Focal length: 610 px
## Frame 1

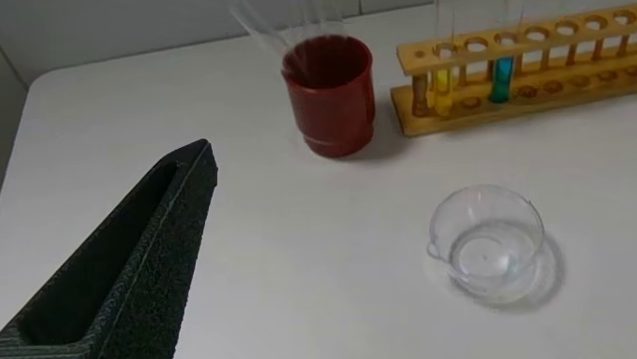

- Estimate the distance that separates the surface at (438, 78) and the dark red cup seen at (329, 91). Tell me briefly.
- 0.117m
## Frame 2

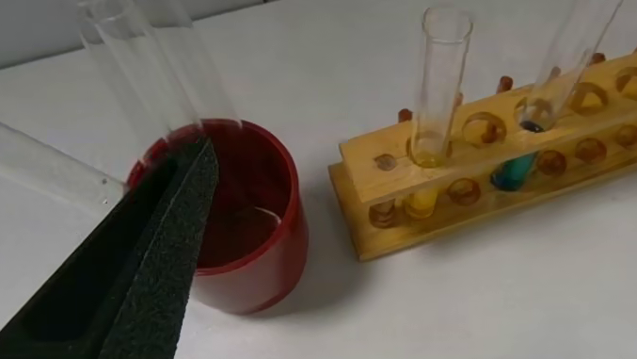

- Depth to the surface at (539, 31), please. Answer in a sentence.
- I'd say 0.433m.
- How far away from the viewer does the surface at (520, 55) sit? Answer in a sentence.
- The surface at (520, 55) sits about 0.424m away.
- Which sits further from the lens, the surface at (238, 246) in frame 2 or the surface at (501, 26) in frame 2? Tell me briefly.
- Looks like the surface at (501, 26) in frame 2.
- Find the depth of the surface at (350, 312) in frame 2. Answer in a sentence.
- I'd estimate 0.354m.
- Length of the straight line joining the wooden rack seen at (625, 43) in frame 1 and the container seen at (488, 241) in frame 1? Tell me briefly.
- Somewhere around 0.259m.
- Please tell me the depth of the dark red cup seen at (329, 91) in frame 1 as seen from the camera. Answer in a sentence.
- It's about 0.512m away.
